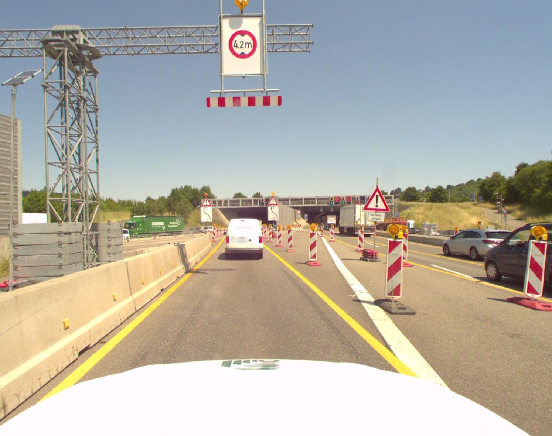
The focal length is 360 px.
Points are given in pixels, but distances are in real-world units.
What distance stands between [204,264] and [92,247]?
14.5ft

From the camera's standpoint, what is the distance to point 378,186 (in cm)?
1566

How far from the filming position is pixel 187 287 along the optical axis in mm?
8665

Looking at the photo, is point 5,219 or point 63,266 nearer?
point 63,266

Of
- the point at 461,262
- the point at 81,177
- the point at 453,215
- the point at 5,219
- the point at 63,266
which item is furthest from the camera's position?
the point at 453,215

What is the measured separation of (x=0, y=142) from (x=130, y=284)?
11.0 m

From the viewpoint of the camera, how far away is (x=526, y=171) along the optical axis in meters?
77.5

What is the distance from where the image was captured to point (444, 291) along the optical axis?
8.68 meters

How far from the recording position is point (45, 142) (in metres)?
8.38

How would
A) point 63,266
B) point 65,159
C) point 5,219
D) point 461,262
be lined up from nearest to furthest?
point 63,266
point 65,159
point 5,219
point 461,262

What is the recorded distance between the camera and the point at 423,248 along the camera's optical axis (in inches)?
1002

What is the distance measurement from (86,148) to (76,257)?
10.3 feet

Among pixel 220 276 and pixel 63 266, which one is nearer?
pixel 63 266

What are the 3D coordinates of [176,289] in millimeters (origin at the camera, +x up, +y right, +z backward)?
(-1680, -2402, -8257)

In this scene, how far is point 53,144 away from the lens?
28.8ft

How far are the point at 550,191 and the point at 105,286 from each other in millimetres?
73216

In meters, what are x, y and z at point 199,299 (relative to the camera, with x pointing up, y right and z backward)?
(-1.66, -1.61, -7.17)

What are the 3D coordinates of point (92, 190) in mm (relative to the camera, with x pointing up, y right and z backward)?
(806, -5556, -10294)

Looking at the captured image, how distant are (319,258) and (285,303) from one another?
9674 mm

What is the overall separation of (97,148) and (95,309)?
7205mm

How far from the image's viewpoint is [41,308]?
339cm

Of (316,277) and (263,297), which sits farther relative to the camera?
(316,277)

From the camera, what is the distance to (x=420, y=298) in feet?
25.0
